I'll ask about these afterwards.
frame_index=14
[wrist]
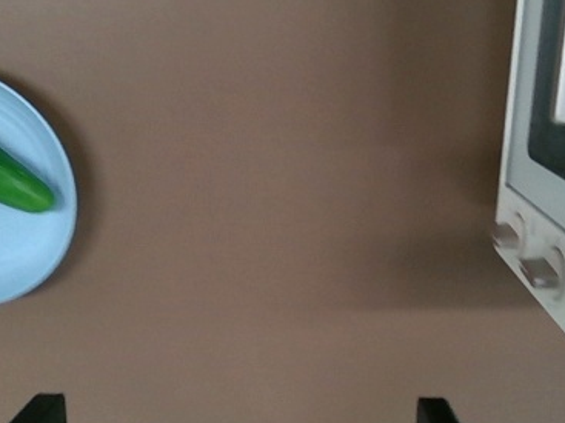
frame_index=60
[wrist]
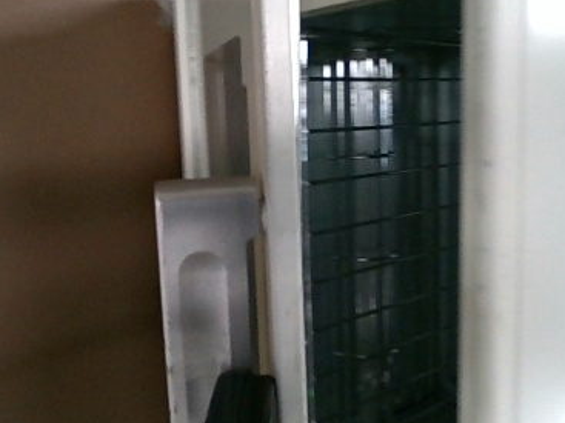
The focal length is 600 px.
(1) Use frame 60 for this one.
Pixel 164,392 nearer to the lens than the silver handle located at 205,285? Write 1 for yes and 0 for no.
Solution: 0
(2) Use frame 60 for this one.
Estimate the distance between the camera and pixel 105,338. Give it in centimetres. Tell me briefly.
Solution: About 31.6 cm.
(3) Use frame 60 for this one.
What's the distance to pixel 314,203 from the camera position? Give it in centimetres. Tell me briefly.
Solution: 34.7 cm or so.
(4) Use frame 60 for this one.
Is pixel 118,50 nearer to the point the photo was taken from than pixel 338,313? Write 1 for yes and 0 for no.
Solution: 1
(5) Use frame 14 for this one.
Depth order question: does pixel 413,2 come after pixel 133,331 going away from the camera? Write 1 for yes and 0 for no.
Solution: 0
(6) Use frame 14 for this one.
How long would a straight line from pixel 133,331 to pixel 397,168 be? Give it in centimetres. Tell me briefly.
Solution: Close to 30.5 cm.
